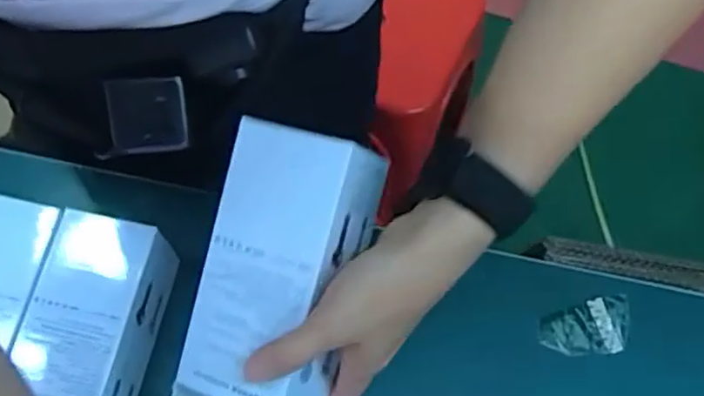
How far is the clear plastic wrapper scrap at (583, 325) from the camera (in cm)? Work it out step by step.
Edges: (538, 328), (629, 324)
Physical span ≈ 7.2 cm
Span in pixels = √((629 − 538)² + (328 − 324)²) = 91 px
Focal length ≈ 630 px
Depth = focal length × physical span / span in pixels = 630 × 7.2 / 91 = 49.8 cm
